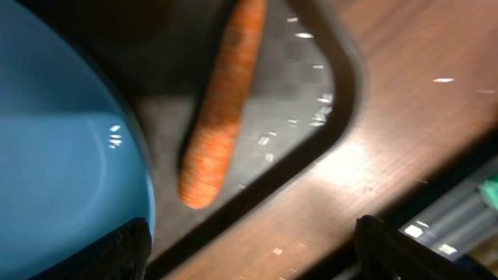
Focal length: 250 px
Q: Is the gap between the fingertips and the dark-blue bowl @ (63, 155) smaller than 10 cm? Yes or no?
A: no
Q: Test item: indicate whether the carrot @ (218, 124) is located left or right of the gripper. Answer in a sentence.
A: For alignment with the carrot @ (218, 124), the direction of travel is left.
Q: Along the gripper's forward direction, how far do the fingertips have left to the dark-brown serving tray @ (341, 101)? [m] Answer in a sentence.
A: In the gripper's forward direction, the gap from the tips to the dark-brown serving tray @ (341, 101) measures 0.08 m.
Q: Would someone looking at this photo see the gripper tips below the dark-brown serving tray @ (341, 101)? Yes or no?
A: Yes.
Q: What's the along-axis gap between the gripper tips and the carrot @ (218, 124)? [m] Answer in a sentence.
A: The gripper's remaining advance to be level with the carrot @ (218, 124) is 0.06 m.
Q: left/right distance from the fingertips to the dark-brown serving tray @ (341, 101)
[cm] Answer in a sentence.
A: Measured left/right from the fingertips, the dark-brown serving tray @ (341, 101) sits 6 cm right.
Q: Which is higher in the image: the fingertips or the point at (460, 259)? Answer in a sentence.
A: In the image, the fingertips appear higher than the point at (460, 259).
